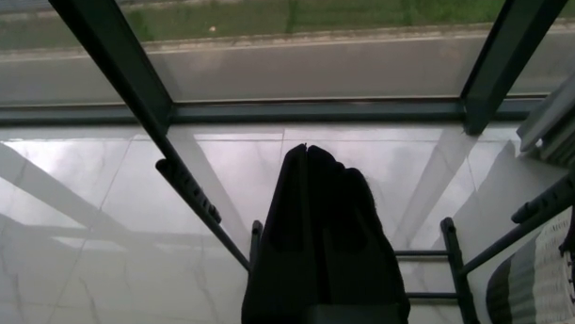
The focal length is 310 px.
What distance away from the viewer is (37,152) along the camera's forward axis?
5.088 feet

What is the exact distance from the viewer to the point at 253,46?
125.3cm

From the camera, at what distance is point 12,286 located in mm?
1146

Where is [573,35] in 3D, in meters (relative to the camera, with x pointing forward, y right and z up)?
(1.086, 0.987, 0.438)

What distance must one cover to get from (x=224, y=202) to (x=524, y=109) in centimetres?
133.7

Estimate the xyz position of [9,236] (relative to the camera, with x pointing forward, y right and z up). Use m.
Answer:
(1.277, -1.198, -0.323)

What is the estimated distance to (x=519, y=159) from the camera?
1.266 meters

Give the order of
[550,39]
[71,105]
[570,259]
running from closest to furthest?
[570,259] < [550,39] < [71,105]

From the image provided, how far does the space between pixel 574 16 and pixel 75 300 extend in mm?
2002

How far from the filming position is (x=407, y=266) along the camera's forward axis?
108.7 cm

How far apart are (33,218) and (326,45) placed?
147.3cm

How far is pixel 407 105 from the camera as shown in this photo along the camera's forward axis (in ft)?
4.572

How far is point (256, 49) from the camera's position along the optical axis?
126.1cm

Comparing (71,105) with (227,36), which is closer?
(227,36)

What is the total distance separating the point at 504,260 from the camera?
3.485 feet

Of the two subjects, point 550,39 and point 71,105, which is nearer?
point 550,39

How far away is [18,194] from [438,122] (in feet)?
6.482

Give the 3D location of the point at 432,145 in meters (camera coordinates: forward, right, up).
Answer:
(1.338, 0.623, 0.071)

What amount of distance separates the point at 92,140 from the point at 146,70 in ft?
1.757

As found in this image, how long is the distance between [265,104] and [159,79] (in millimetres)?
513

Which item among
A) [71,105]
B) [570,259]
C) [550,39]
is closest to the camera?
[570,259]

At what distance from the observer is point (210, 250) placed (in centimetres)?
118.5

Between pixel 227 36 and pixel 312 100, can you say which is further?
pixel 312 100
